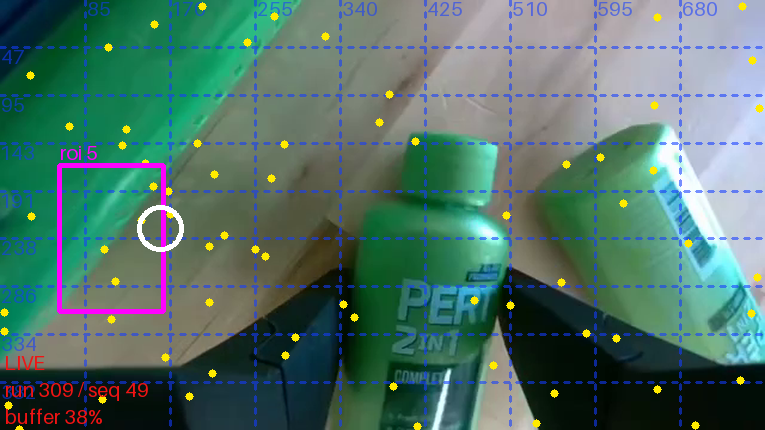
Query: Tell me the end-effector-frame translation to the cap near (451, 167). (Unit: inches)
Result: It needs 0.1 inches right, 1.4 inches up and 0.5 inches back.
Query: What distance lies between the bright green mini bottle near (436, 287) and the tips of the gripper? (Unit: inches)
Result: I estimate 1.1 inches.
